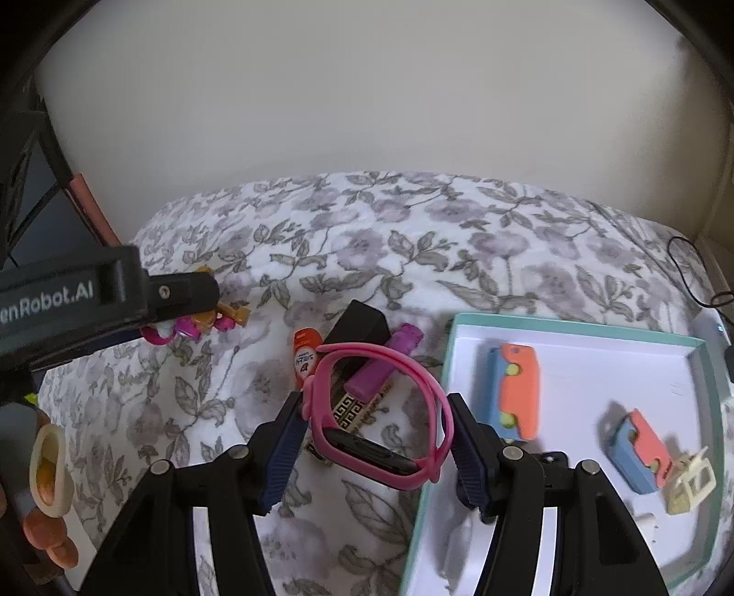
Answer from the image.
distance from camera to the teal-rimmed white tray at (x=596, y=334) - 17.8 centimeters.
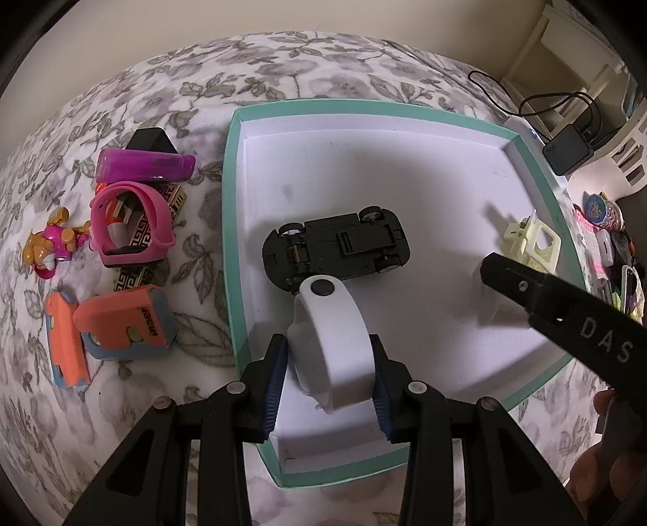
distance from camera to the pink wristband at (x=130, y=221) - 13.5 centimeters.
